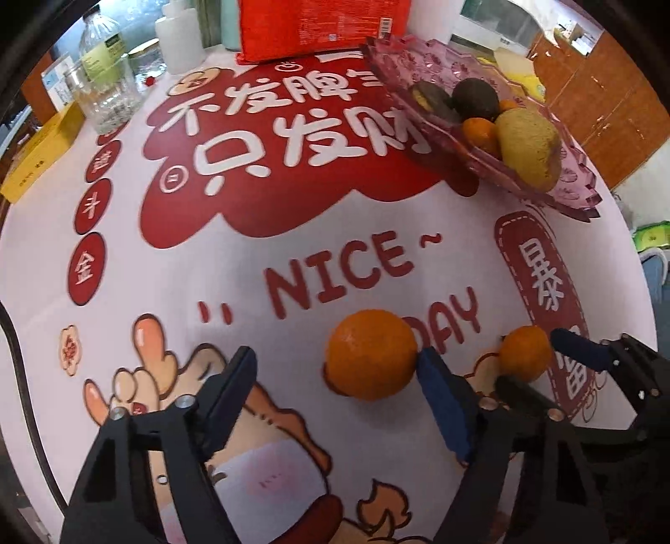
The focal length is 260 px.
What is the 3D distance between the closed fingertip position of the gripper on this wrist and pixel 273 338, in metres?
0.033

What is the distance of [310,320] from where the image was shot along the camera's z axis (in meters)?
0.141

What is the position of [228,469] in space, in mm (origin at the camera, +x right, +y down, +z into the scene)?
(-60, 105, 109)

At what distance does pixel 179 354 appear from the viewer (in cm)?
12.6

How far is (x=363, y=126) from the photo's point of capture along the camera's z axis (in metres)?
0.198

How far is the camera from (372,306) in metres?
0.148

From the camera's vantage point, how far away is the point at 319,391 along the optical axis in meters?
0.130

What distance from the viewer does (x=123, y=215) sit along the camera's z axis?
0.487 feet

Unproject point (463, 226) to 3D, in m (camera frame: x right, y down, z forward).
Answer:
(0.099, -0.044, 0.175)

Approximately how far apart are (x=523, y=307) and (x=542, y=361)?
0.055 meters

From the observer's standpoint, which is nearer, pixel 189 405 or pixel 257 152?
pixel 189 405

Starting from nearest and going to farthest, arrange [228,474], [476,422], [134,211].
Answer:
[476,422], [228,474], [134,211]

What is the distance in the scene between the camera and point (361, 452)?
0.121m

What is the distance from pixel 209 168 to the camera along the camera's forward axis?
6.60 inches

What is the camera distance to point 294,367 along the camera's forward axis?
0.133 meters

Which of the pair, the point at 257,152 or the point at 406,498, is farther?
the point at 257,152

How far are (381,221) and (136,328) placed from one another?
0.176 meters

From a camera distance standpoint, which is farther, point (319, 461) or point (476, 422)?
point (319, 461)

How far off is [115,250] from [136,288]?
4.2cm

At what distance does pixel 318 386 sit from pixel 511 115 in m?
0.226

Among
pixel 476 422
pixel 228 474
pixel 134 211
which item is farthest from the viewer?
pixel 134 211

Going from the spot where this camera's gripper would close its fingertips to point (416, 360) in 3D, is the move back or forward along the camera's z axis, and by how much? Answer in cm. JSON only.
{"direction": "back", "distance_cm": 2.3}

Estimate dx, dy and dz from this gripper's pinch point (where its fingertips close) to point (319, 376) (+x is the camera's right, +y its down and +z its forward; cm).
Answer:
(-0.7, 1.5, 0.2)

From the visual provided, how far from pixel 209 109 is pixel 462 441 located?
306 mm

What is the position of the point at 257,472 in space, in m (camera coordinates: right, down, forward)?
(-0.042, 0.105, 0.111)

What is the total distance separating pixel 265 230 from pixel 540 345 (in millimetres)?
190

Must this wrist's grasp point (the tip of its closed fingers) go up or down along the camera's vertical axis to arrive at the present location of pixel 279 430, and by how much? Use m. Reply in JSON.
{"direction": "down", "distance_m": 0.044}
